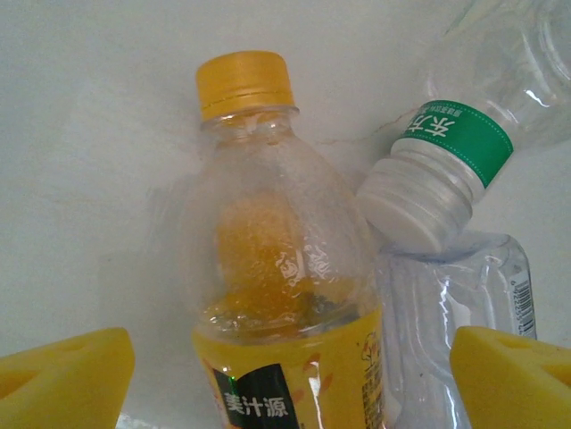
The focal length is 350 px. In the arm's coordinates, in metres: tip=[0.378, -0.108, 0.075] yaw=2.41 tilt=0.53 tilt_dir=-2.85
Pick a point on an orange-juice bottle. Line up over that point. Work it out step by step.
Orange-juice bottle: at (285, 268)
Going straight down, the gripper lands at: (291, 344)
Error right in the image ~ 0.000 m
Error up in the image ~ 0.019 m
Image right, in the arm's axes = (cos(yaw), sin(yaw)) = (cos(2.41), sin(2.41)) = (-0.744, 0.668)
Image up, in the arm's axes = (-sin(yaw), cos(yaw)) = (-0.668, -0.744)
Move = error right * image right + error up * image up = 0.000 * (-0.744, 0.668) + 0.019 * (-0.668, -0.744) = (-0.013, -0.014) m
Target = tip + move = (0.378, -0.108) + (-0.013, -0.014) = (0.365, -0.122) m
Distance to move = sqrt((-0.013)**2 + (-0.014)**2) = 0.019 m
Lined up before the move (within 0.02 m)? 0.019 < 0.02, so yes
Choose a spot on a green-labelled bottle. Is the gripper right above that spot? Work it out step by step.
Green-labelled bottle: at (464, 134)
Going straight down, the gripper lands at: (291, 344)
Error right in the image ~ 0.066 m
Error up in the image ~ 0.061 m
Image right, in the arm's axes = (cos(yaw), sin(yaw)) = (cos(2.41), sin(2.41)) = (-0.744, 0.668)
Image up, in the arm's axes = (-sin(yaw), cos(yaw)) = (-0.668, -0.744)
Move = error right * image right + error up * image up = 0.066 * (-0.744, 0.668) + 0.061 * (-0.668, -0.744) = (-0.090, -0.001) m
Target = tip + move = (0.378, -0.108) + (-0.090, -0.001) = (0.288, -0.109) m
Distance to move = sqrt((-0.090)**2 + (-0.001)**2) = 0.090 m
Lined up (within 0.02 m)? 0.090 >= 0.02, so no
